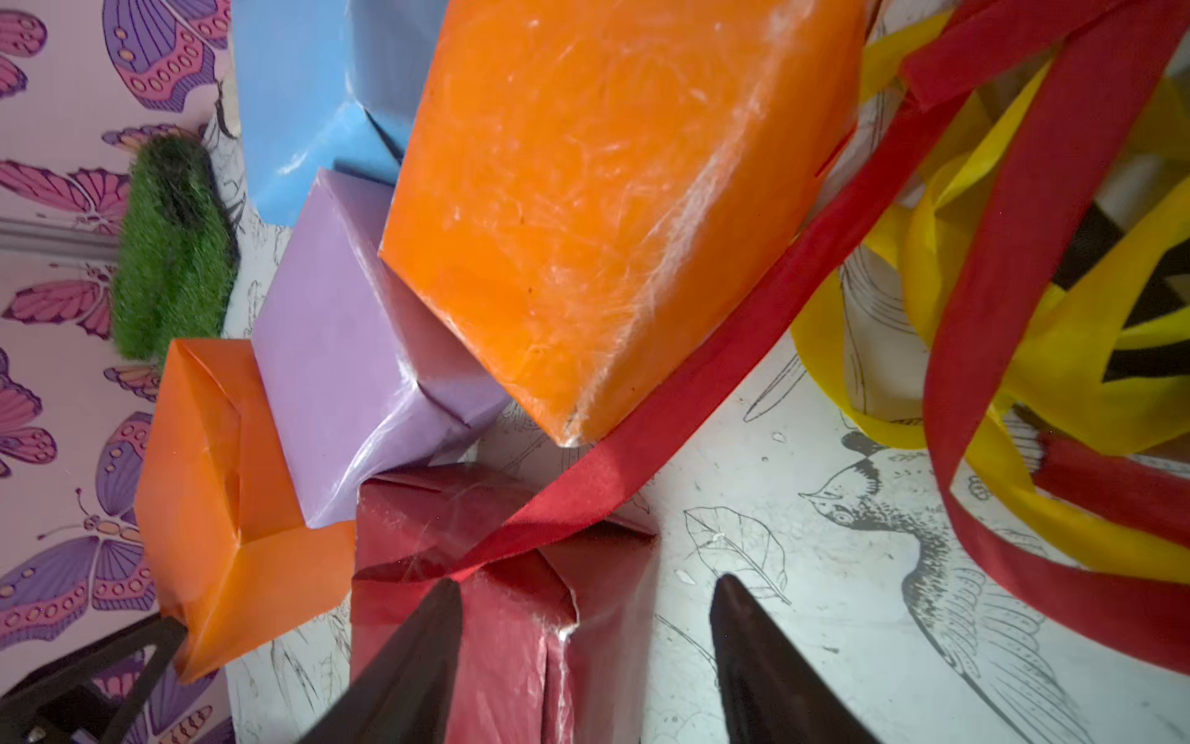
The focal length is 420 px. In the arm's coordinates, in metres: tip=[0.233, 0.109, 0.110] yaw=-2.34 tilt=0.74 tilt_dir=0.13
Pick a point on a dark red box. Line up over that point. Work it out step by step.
Dark red box: at (515, 645)
Going straight down, the gripper lands at: (728, 485)
Error right in the picture ≈ -0.050 m
Error up in the picture ≈ -0.044 m
Picture right, in the arm's axes = (cos(yaw), sin(yaw)) = (cos(-2.34), sin(-2.34)) = (-0.696, -0.718)
Picture up, in the arm's axes = (-sin(yaw), cos(yaw)) = (0.718, -0.696)
Move = error right × picture right + error up × picture up = -0.050 × (-0.696, -0.718) + (-0.044) × (0.718, -0.696) = (0.003, 0.067) m
Goal = tip + move = (0.233, 0.109) + (0.003, 0.067) = (0.236, 0.176) m
Length of the move = √(0.003² + 0.067²) = 0.067 m
Lined up before the move (within 0.02 m)? 0.067 ≥ 0.02, so no
